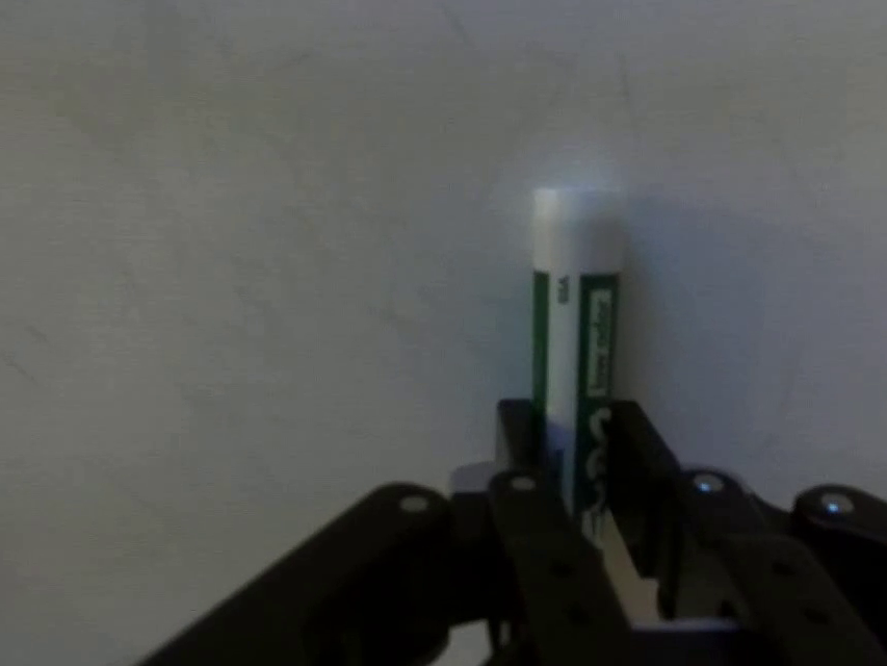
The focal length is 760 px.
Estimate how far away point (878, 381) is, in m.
0.165
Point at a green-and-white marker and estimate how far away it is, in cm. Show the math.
Pixel: (576, 214)
Opposite edges: (533, 363), (611, 364)
Size in the image = sqrt((611 - 533)^2 + (364 - 363)^2) = 78 px
Real size: about 1.6 cm
Distance = focal length * real size / size in the image = 760 * 1.6 / 78 = 15.6 cm
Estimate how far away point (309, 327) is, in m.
0.175
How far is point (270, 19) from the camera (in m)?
0.162
